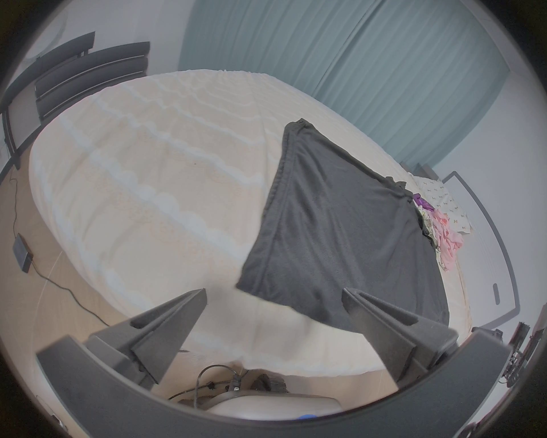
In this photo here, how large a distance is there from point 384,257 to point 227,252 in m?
0.226

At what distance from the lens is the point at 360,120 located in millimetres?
1201

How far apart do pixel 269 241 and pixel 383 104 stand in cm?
178.0

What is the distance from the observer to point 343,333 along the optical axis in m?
0.113

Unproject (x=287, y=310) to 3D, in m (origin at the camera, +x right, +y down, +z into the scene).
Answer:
(0.011, 0.073, 0.108)

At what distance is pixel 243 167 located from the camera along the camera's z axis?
0.563ft

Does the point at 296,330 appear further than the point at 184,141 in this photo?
No

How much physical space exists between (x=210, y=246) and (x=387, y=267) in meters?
0.240

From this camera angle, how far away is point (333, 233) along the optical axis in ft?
0.547

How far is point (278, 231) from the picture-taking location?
13.5 centimetres

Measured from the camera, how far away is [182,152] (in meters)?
0.147

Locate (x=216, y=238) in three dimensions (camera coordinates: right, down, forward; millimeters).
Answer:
(-47, 16, 116)

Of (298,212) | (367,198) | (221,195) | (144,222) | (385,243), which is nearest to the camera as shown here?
(144,222)

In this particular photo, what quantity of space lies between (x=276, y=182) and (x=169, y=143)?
14.1 cm

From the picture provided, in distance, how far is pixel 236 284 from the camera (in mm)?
104

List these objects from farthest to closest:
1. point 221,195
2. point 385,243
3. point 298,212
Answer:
1. point 385,243
2. point 298,212
3. point 221,195

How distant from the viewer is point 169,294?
0.278 ft

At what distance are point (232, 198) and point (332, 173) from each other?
0.197m

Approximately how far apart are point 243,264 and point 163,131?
20.1 cm

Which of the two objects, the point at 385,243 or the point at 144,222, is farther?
the point at 385,243

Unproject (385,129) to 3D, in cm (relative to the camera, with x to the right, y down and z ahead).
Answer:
(116.9, -93.6, 117.0)

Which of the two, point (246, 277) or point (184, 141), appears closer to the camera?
point (246, 277)

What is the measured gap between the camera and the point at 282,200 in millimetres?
159
